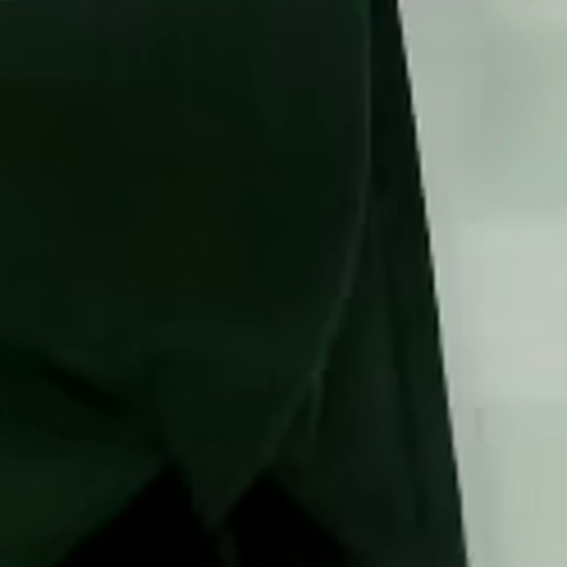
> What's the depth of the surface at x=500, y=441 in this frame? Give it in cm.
23.8cm
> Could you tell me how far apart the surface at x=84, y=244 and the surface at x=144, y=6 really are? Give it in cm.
5.6cm
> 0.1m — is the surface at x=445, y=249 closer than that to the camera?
no
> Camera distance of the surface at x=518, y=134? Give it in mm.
225mm
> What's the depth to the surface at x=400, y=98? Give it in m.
0.229m
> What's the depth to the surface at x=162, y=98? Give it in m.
0.237m
